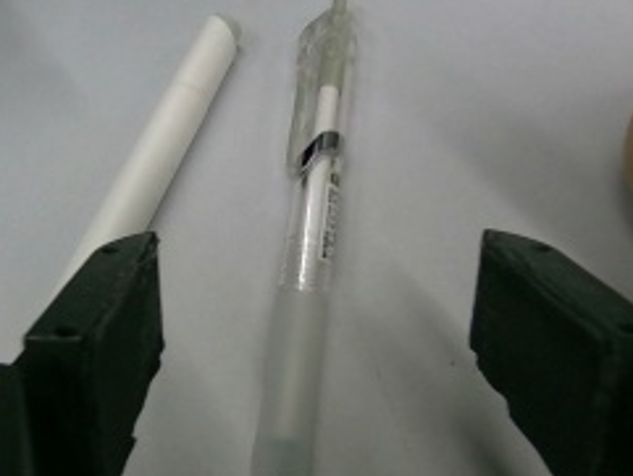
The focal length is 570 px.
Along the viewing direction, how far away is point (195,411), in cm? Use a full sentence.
In camera coordinates, point (195,411) has a depth of 12.2 cm.

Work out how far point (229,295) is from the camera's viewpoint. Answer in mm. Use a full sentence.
Point (229,295) lies at roughly 134 mm from the camera.

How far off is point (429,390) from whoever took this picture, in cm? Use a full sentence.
Relative to the camera, point (429,390) sits at a depth of 12.2 cm.

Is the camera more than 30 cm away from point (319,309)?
No.

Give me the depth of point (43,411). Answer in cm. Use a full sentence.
From the viewpoint of this photo, point (43,411) is 6.4 cm away.

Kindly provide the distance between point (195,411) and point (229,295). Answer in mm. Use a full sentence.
The distance of point (195,411) from point (229,295) is about 27 mm.

